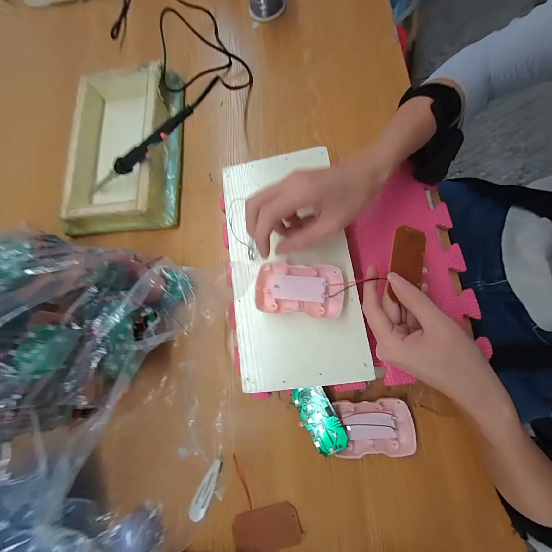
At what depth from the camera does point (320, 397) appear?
26.6 cm

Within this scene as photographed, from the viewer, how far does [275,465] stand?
0.305m

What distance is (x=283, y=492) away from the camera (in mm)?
278

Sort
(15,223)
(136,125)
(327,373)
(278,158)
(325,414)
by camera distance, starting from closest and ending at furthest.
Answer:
1. (327,373)
2. (325,414)
3. (278,158)
4. (136,125)
5. (15,223)

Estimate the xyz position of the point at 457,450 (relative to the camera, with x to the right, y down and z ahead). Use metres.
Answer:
(0.197, 0.189, 0.254)

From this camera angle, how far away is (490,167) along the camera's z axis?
107.5 cm

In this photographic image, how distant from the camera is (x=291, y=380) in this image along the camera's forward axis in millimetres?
238

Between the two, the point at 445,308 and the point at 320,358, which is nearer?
the point at 320,358

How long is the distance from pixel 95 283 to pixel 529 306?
21.02 inches

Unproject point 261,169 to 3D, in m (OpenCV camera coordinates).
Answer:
(-0.018, -0.133, 0.294)

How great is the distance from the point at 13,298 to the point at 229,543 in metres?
0.357

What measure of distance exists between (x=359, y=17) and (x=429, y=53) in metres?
1.379

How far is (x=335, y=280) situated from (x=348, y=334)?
0.057m

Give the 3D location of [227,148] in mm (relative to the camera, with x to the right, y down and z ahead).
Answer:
(-78, -206, 379)

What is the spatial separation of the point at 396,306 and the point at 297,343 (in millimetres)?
103

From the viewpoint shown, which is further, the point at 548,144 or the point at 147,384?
the point at 548,144

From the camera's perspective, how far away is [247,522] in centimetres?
26.0

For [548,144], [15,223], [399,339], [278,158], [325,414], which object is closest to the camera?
[399,339]

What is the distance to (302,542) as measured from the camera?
253 millimetres

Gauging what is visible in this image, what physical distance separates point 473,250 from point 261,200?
1.208ft

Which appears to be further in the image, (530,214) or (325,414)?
(530,214)

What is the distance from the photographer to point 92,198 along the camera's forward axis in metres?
0.368

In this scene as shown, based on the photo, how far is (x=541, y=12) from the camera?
21.6cm
